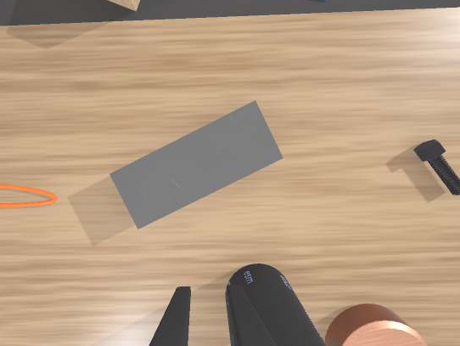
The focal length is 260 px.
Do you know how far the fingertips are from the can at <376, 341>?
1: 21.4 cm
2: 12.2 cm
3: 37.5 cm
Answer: 1
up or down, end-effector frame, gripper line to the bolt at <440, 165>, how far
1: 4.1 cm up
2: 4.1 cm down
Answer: 1
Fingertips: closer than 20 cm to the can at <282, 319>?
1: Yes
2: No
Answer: 1
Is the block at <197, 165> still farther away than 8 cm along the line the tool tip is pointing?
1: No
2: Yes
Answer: 2
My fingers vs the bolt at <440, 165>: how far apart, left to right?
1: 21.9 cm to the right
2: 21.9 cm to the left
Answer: 1
